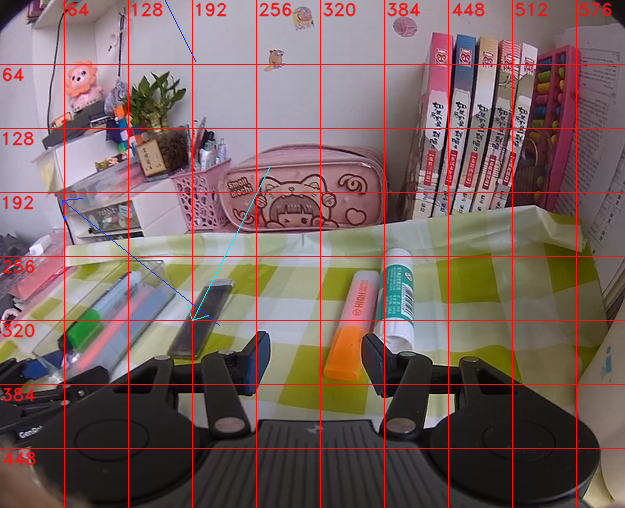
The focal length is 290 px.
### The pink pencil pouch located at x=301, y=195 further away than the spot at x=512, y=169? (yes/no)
yes

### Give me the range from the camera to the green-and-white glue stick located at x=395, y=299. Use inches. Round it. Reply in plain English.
About 8in from the camera.

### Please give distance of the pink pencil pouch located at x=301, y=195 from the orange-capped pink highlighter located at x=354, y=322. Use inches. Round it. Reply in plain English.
Close to 8in.

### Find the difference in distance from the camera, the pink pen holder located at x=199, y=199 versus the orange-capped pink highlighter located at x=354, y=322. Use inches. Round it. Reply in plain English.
About 8in.

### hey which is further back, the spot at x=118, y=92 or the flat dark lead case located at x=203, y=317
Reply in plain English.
The spot at x=118, y=92, by depth.

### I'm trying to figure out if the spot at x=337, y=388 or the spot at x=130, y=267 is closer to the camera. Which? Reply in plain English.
the spot at x=337, y=388

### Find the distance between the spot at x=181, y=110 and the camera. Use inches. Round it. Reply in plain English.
Close to 16in.

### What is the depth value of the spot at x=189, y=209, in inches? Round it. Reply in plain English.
I'd estimate 17in.

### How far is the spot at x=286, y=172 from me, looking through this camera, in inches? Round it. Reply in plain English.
13in, roughly.

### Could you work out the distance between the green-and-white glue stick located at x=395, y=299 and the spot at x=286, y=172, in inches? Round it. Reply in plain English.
Straight line: 9in.

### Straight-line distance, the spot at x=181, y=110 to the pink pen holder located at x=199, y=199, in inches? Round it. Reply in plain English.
My estimate is 7in.

